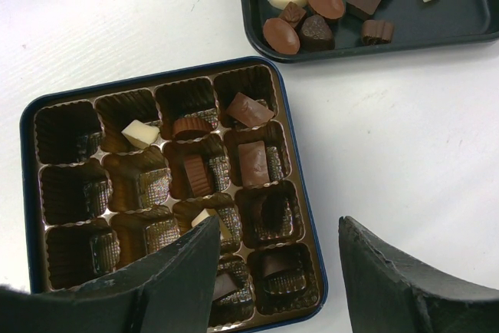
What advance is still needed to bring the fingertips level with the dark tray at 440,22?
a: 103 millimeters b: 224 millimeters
b

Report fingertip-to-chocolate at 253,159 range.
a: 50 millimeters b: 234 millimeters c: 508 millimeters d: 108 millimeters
d

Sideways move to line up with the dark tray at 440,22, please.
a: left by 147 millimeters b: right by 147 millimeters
b

